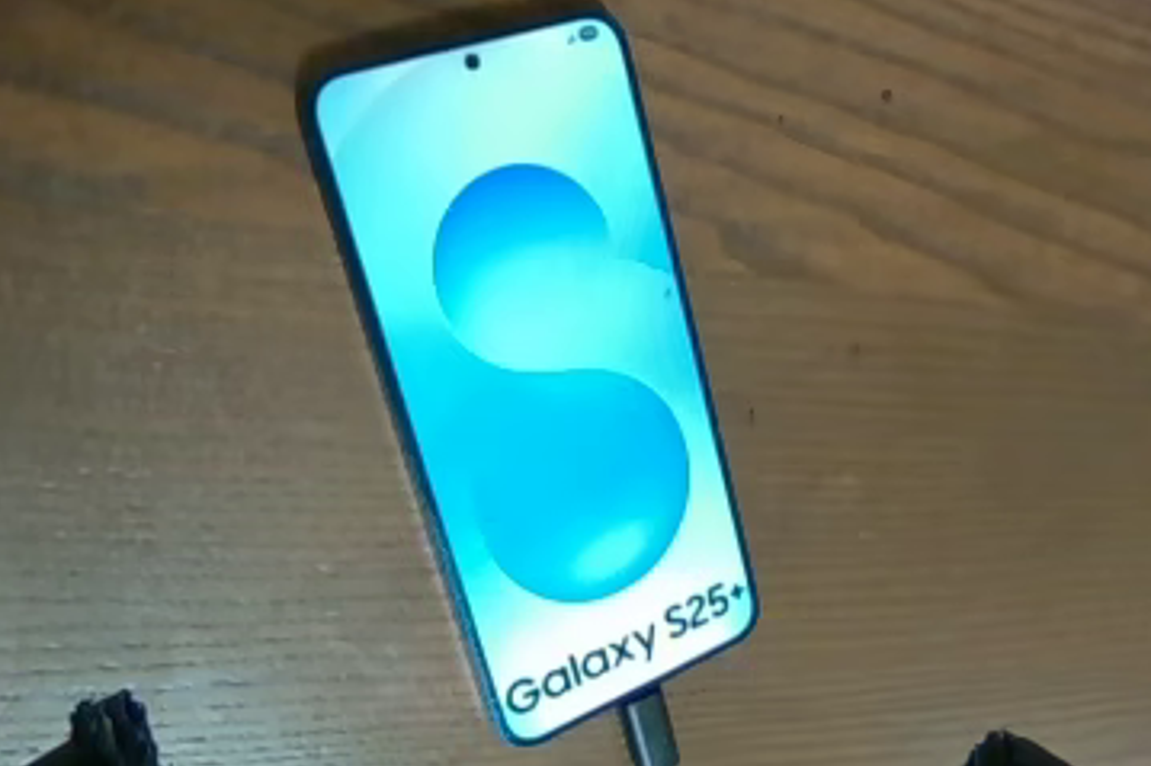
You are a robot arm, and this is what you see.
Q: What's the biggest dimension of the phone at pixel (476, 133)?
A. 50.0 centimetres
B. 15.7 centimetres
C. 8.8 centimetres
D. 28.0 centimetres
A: B
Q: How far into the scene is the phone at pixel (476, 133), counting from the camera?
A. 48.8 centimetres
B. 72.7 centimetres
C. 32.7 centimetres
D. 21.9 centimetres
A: D
